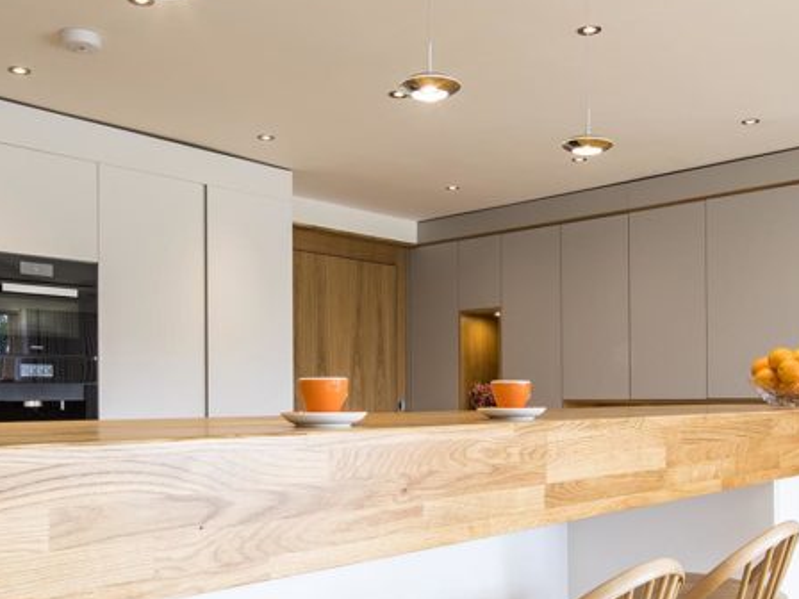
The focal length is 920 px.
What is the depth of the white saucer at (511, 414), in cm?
167.0
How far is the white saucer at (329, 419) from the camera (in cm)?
134.4
